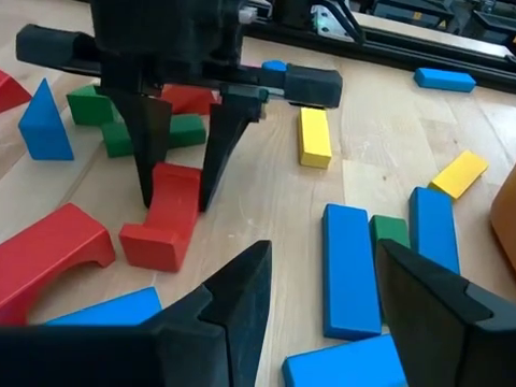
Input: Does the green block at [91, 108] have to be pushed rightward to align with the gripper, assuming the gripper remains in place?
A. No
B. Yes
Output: B
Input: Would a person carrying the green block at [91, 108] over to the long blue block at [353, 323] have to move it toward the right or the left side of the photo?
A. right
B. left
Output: A
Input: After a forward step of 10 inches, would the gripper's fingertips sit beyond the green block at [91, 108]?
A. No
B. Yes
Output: B
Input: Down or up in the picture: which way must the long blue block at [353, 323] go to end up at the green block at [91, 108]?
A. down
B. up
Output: B
